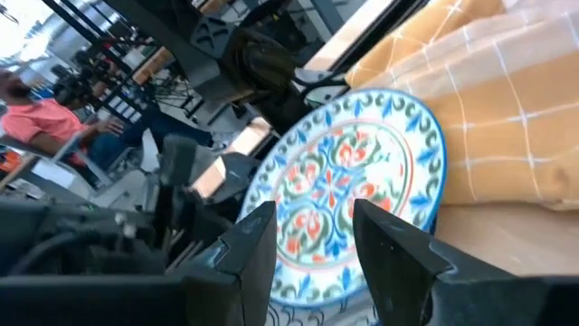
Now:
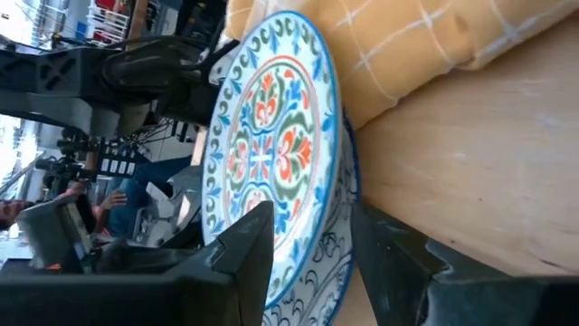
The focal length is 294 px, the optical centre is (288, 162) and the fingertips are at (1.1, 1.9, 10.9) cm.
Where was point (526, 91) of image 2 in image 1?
out of view
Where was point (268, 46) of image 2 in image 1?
[378, 109]
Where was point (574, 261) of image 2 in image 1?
out of view
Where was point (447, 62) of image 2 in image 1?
[536, 196]
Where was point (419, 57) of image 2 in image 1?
[514, 181]
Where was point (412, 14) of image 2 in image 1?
[518, 150]
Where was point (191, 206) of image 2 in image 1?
[223, 185]
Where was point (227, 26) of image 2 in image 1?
[350, 73]
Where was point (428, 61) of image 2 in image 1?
[520, 187]
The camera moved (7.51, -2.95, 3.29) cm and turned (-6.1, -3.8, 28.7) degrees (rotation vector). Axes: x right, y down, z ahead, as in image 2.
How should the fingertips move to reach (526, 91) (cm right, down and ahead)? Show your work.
In image 1: out of view, so can't triangulate
Depth ≈ 11.1 cm
Right of the camera = (x − centre x) × depth ÷ focal length = (526 − 288) × 11.1 ÷ 294 = 9.0 cm
Down from the camera = (y − centre y) × depth ÷ focal length = (91 − 162) × 11.1 ÷ 294 = -2.7 cm
Offset = (right, down, depth) − fingertips = (9.0, -2.7, 11.1) − (1.1, 1.9, 10.9) = (7.9, -4.6, 0.2) cm
Is that point where the fingertips would close? no
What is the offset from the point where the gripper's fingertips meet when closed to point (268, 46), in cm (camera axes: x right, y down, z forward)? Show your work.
In image 1: (378, 109)
Lens distortion: small
Without the rotation = (378, 109) rotated by (6.1, 3.8, -28.7) degrees = (356, 32)
Shift in x = 356 − 268 = 88 px
Pixels from centre = 356 − 288 = 68 px
Depth = (focal length × move right − pixels from centre × move ahead) ÷ shift = (294 × 7.51 − 68 × 3.29) ÷ 88 = (2207.94 − 223.72) ÷ 88 = 1984.22 ÷ 88 = 22.5 cm
Right of the camera = (x − centre x) × depth ÷ focal length = (268 − 288) × 22.5 ÷ 294 = -1.5 cm
Down from the camera = (y − centre y) × depth ÷ focal length = (46 − 162) × 22.5 ÷ 294 = -8.9 cm
Offset = (right, down, depth) − fingertips = (-1.5, -8.9, 22.5) − (1.1, 1.9, 10.9) = (-2.6, -10.8, 11.6) cm
Is that point where the fingertips would close? no
